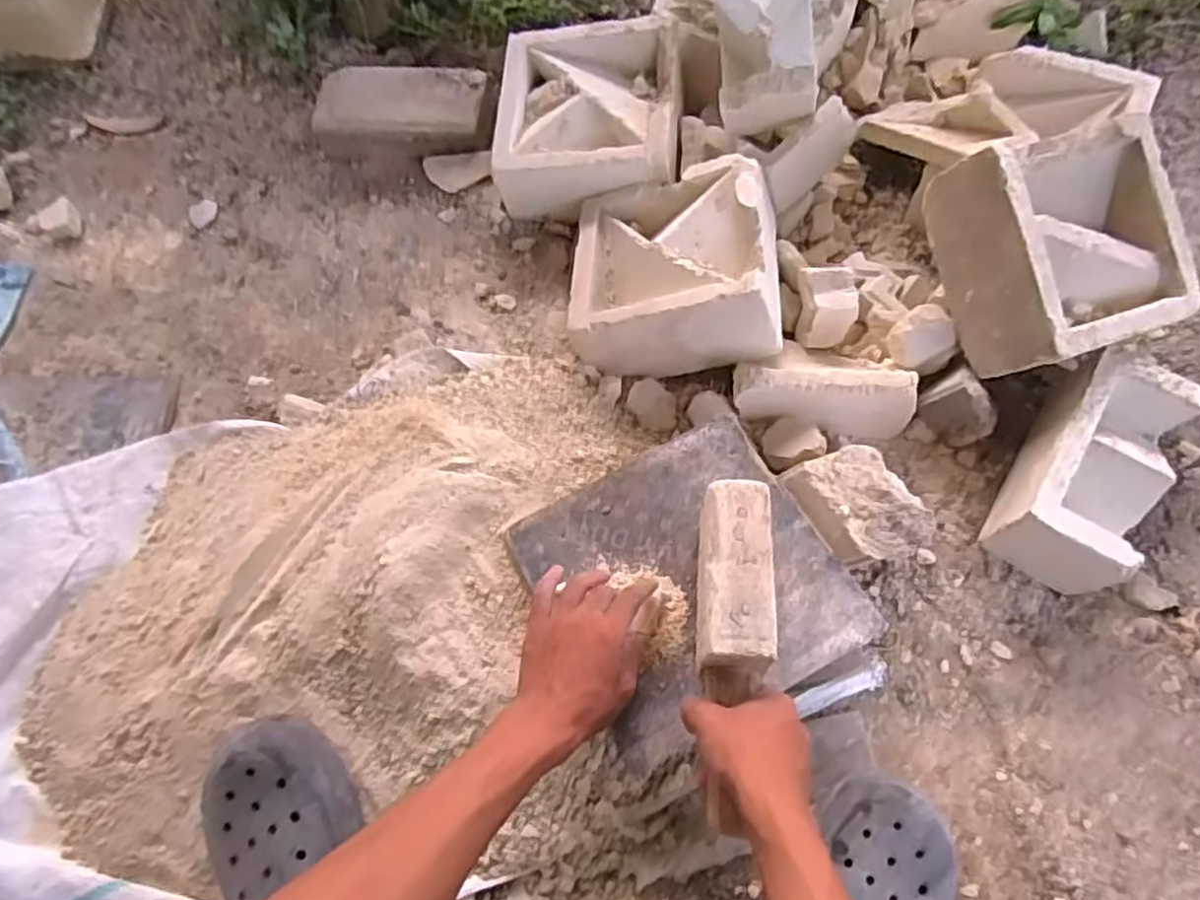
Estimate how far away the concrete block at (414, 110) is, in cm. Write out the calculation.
Endpoints: (312, 112), (494, 110)
True span ~ 22.9 cm
Span in the image = sqrt((494 - 312)**2 + (112 - 110)**2) = 182 px
Focal length ~ 730 px
Distance = focal length * true span / span in the image = 730 * 22.9 / 182 = 91.9 cm
